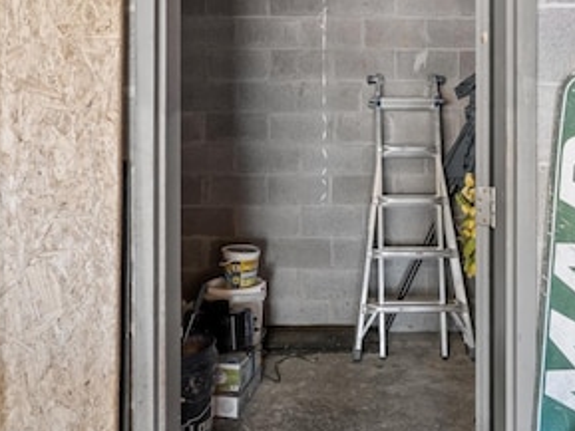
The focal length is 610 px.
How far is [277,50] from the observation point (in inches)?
141

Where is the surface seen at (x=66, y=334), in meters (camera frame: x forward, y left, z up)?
(1.54, 0.50, -0.26)

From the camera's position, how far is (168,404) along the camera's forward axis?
1.63 metres

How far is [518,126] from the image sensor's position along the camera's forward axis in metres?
1.40

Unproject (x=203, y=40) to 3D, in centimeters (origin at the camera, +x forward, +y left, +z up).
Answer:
(362, 49, 105)

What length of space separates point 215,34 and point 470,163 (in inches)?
66.1

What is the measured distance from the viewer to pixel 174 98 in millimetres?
1561

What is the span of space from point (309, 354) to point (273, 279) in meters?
0.48

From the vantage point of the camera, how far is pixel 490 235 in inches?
61.6

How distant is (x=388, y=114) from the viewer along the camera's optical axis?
3.55m

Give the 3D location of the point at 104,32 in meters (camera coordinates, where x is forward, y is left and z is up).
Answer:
(1.45, 0.42, 0.43)

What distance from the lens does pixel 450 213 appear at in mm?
3434

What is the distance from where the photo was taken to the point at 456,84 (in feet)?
11.5

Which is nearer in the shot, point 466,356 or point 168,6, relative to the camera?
point 168,6

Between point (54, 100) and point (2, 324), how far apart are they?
1.74 feet

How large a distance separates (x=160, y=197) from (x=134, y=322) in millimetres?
301

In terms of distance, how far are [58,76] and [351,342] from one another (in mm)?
2587

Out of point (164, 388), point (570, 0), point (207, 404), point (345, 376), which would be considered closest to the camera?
point (570, 0)

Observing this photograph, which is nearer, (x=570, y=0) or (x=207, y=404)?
(x=570, y=0)

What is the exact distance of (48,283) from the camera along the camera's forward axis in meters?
1.53

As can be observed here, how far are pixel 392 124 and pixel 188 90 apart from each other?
1228 mm

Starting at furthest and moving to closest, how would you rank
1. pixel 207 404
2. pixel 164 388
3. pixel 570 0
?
pixel 207 404
pixel 164 388
pixel 570 0

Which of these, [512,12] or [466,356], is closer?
[512,12]
